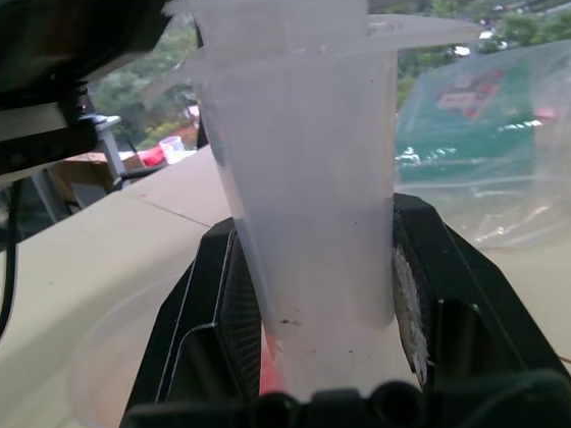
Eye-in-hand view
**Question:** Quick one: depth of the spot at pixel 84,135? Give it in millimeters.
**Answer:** around 115 millimeters

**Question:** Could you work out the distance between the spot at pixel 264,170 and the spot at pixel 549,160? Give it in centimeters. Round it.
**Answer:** around 35 centimeters

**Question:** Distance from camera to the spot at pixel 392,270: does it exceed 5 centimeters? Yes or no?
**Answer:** yes

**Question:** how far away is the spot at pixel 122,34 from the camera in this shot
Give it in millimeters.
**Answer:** around 82 millimeters

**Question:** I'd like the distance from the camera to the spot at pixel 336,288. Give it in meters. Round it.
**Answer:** around 0.08 meters

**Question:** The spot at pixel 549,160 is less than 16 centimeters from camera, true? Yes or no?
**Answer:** no

